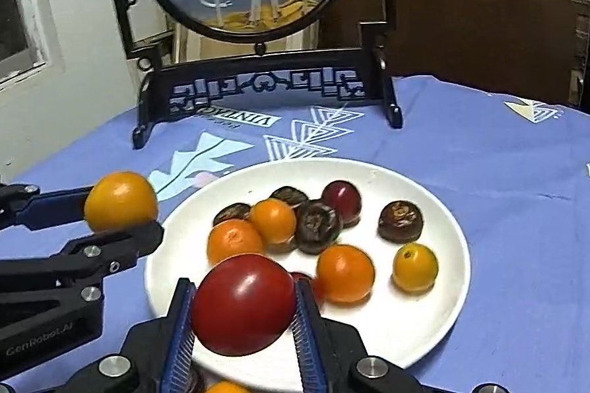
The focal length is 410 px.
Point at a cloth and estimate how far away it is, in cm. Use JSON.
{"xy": [570, 186], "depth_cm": 35.3}
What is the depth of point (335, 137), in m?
0.533
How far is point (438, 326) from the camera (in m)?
0.236
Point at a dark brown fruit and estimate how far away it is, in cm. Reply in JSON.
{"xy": [401, 222], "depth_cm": 32.8}
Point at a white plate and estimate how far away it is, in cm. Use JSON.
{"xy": [398, 326], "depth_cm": 26.6}
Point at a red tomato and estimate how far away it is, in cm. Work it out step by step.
Pixel: (243, 302)
Edges: (192, 305), (294, 305)
Apparent size = 294 - 192 = 102 px
True size: about 2.8 cm
Distance = focal length * true size / apparent size = 410 * 2.8 / 102 = 11.3 cm
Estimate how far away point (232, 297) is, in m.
0.105
